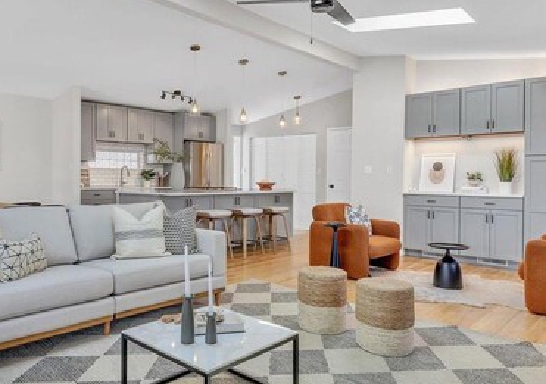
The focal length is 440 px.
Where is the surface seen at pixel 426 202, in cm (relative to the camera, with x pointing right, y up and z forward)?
(205, -15, 642)

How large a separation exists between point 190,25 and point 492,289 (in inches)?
170

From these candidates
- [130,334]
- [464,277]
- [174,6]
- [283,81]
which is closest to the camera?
[130,334]

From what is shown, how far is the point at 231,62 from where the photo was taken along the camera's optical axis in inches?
264

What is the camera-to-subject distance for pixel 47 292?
2.60m

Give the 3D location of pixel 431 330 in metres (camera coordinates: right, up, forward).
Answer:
(1.13, -1.01, 3.39)

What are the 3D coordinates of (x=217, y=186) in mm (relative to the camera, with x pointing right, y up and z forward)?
(-1172, 115, 8989)

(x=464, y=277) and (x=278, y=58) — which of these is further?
(x=278, y=58)

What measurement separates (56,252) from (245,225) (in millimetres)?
3418

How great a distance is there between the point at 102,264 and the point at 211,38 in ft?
11.7

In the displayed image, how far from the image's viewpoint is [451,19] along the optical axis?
16.3 ft

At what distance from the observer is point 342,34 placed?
555 centimetres

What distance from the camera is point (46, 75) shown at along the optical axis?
6092mm

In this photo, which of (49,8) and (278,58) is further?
(278,58)

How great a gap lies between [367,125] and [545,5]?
2840 millimetres

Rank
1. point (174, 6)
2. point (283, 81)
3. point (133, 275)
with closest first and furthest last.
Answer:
1. point (133, 275)
2. point (174, 6)
3. point (283, 81)

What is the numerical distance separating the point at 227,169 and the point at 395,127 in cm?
380

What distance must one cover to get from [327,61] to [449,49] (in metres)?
1.51

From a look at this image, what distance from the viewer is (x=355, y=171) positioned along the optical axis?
6964 mm

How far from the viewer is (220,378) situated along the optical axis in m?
2.44

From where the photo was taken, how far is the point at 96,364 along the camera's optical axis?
98.0 inches

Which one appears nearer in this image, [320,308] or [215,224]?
[320,308]

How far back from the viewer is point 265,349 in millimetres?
2005
